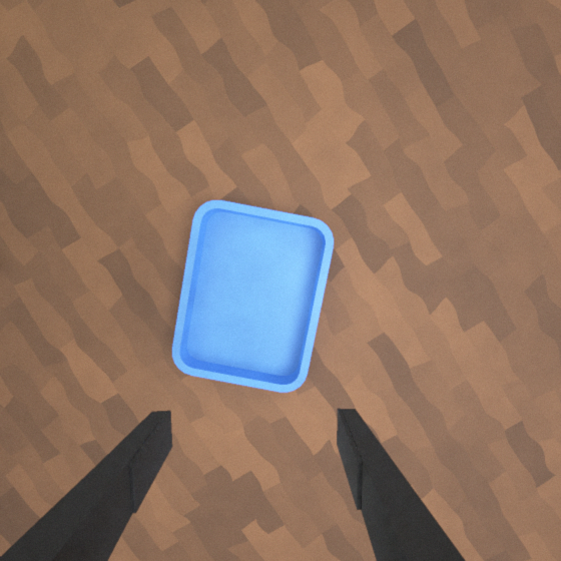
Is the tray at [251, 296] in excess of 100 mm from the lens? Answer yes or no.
Yes.
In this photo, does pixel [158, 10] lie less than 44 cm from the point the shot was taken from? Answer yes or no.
Yes.
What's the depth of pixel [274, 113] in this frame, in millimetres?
213 mm.
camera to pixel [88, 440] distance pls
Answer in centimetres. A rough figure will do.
24 cm.
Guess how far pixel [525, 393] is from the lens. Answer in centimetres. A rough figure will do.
23 cm.
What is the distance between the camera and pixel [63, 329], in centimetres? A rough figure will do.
23 cm.
